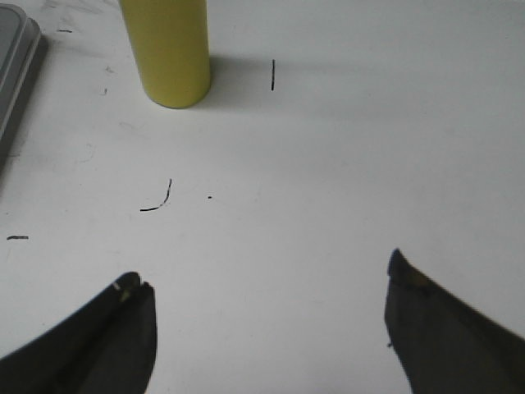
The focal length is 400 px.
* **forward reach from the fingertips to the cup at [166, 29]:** 211 millimetres.
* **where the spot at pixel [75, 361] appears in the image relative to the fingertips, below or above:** Below.
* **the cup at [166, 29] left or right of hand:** Left.
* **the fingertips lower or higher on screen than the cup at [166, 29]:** Lower.
